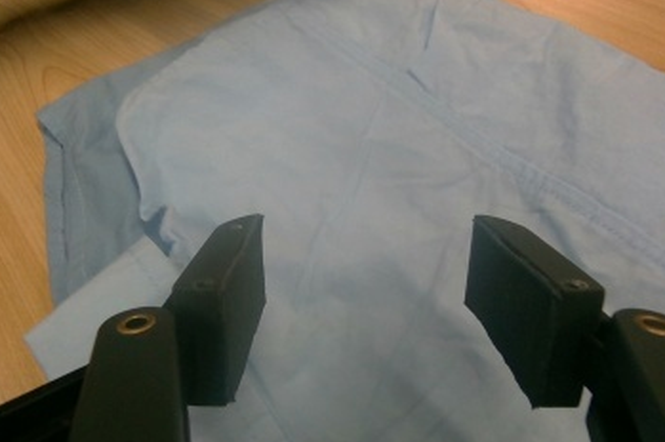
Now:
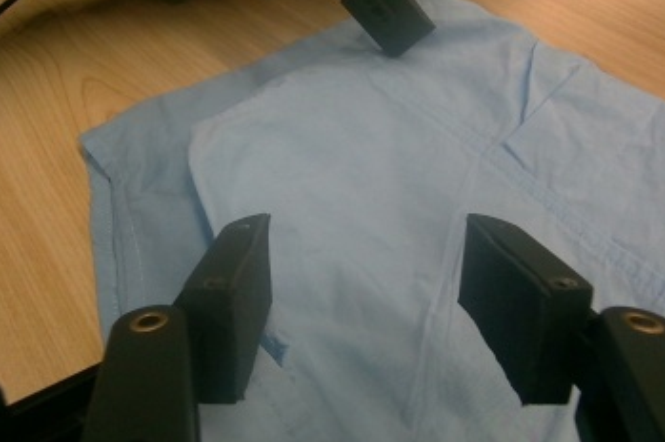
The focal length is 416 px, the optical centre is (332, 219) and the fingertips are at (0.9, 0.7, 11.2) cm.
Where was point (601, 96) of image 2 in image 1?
[498, 22]
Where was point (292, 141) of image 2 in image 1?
[214, 96]
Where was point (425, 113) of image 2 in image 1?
[340, 53]
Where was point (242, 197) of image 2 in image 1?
[166, 146]
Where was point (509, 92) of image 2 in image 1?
[417, 24]
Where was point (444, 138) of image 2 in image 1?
[356, 73]
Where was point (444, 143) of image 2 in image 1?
[356, 78]
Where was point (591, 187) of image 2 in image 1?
[486, 102]
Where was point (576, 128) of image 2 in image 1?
[474, 52]
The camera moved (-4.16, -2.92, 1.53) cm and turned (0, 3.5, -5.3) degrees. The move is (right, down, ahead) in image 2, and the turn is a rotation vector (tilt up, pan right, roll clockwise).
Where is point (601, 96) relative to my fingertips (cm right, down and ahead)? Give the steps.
In image 1: (498, 22)
Lens distortion: small
Without the rotation = (498, 22) rotated by (0, -3.5, 5.3) degrees = (486, 41)
Shift in x = 486 - 601 = -115 px
Pixels from centre = 486 - 332 = 154 px
Depth = (focal length * move right - pixels from centre * move ahead) / shift = (416 * (-4.16) - 154 * 1.53) / (-115) = (-1730.56 - 235.62) / (-115) = -1966.18 / (-115) = 17.1 cm
Right of the camera = (x - centre x) * depth / focal length = (601 - 332) * 17.1 / 416 = 11.1 cm
Down from the camera = (y - centre y) * depth / focal length = (96 - 219) * 17.1 / 416 = -5.1 cm
From the fingertips = (right, down, depth) - fingertips = (11.1, -5.1, 17.1) - (0.9, 0.7, 11.2) = (10.2, -5.8, 5.9) cm
Would closing now pinch that exact spot? no
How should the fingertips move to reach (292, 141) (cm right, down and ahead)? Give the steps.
In image 1: (214, 96)
Lens distortion: small
Without the rotation = (214, 96) rotated by (0, -3.5, 5.3) degrees = (198, 82)
Shift in x = 198 - 292 = -94 px
Pixels from centre = 198 - 332 = -134 px
Depth = (focal length * move right - pixels from centre * move ahead) / shift = (416 * (-4.16) - (-134) * 1.53) / (-94) = (-1730.56 - (-205.02)) / (-94) = -1525.54 / (-94) = 16.2 cm
Right of the camera = (x - centre x) * depth / focal length = (292 - 332) * 16.2 / 416 = -1.6 cm
Down from the camera = (y - centre y) * depth / focal length = (141 - 219) * 16.2 / 416 = -3.0 cm
From the fingertips = (right, down, depth) - fingertips = (-1.6, -3.0, 16.2) - (0.9, 0.7, 11.2) = (-2.5, -3.7, 5.0) cm
Would closing now pinch that exact spot? no
